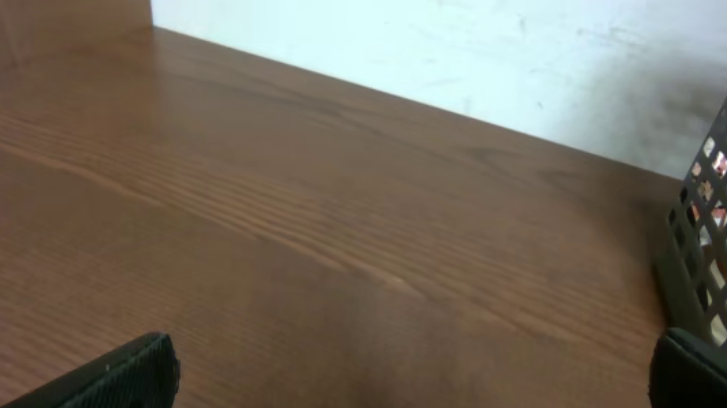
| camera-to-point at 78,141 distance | 418mm |
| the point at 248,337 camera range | 279mm |
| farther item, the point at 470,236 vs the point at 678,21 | the point at 678,21 |
